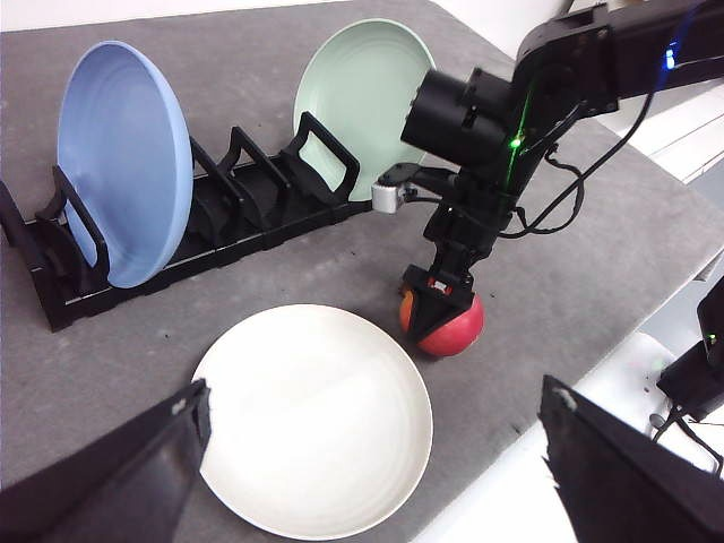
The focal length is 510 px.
Query: In this picture, how far from the camera is point (89, 180)? Give it in m. Format: JSON
Result: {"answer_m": 0.497}
Query: Depth estimate for point (230, 87), please. Give it in m. Format: JSON
Result: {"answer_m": 0.730}
Query: Is point (483, 460) more in the foreground than point (550, 128)? Format: JSON
Result: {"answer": false}
Query: Determine whether point (154, 320) is located at a distance greater than 1.1 metres from the camera. Format: JSON
Result: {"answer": false}
Query: Tell me how far it is between point (89, 180) and point (550, 128). Give it in m. Format: JSON
Result: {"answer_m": 0.421}
